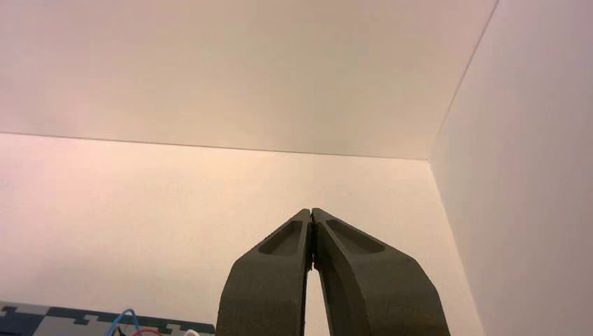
- pixel x=463, y=15 or pixel x=235, y=160 in front: pixel x=463, y=15
- pixel x=587, y=103 distance from lens (mm): 319
- real distance pixel x=259, y=26 to pixel x=463, y=15 (mm): 330
- farther item, pixel x=259, y=26 vs pixel x=39, y=137: pixel x=39, y=137
- straight-line distance pixel x=587, y=103 to pixel x=235, y=160 (mm): 558
